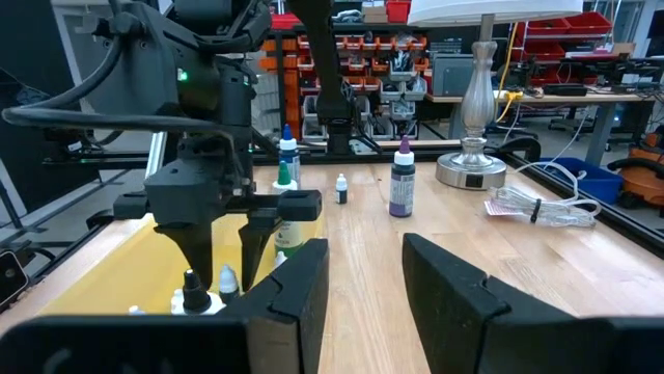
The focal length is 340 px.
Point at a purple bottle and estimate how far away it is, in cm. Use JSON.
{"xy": [402, 181], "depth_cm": 45.8}
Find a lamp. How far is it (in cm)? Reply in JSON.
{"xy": [471, 170], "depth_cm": 59.1}
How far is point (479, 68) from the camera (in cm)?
56.3
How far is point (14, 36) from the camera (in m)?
2.105
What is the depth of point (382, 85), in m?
2.201
